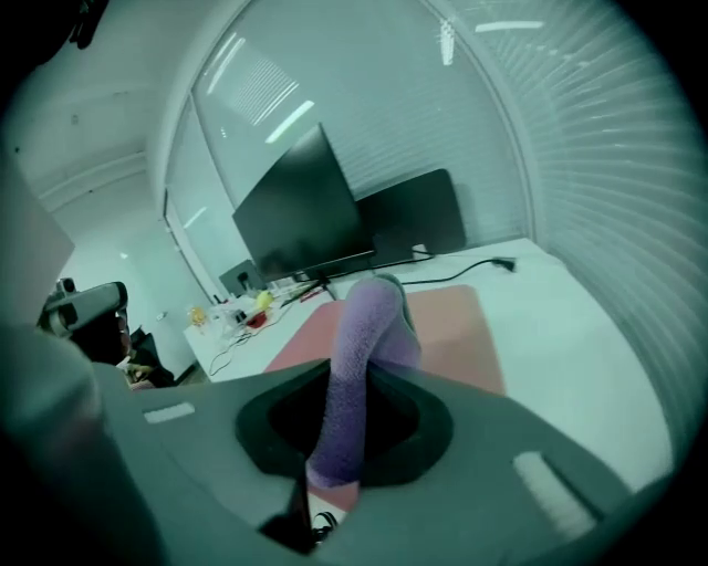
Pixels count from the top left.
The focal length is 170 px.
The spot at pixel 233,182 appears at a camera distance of 0.790 metres.
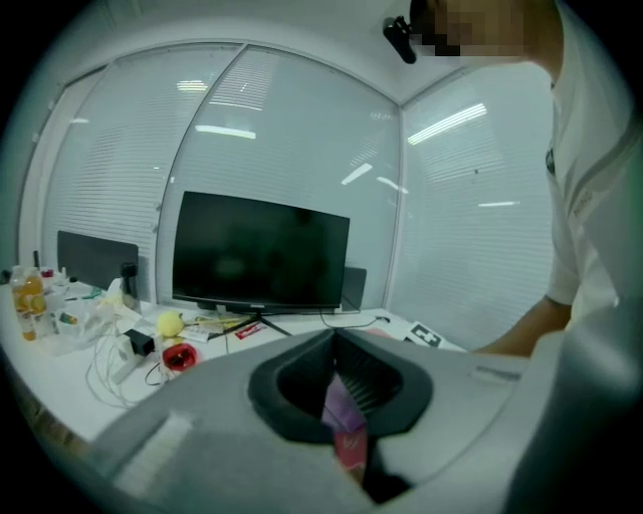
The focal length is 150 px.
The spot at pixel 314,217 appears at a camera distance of 0.566 metres.
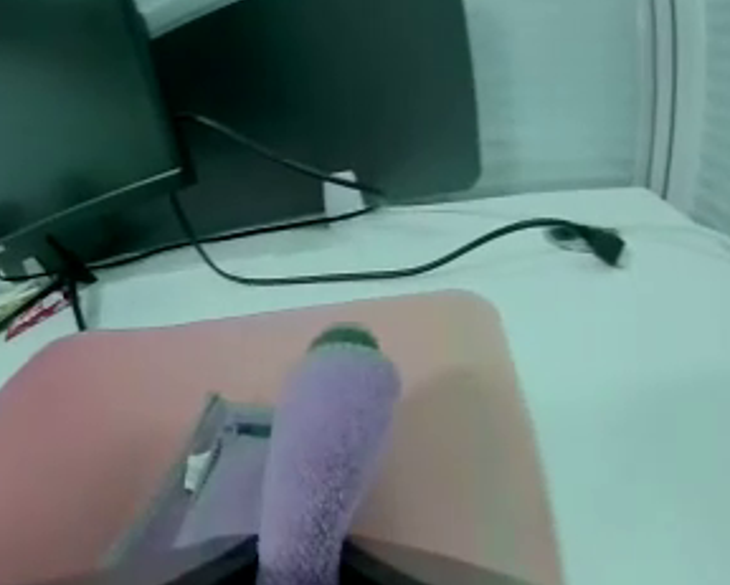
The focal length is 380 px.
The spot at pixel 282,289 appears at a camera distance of 0.348 metres.
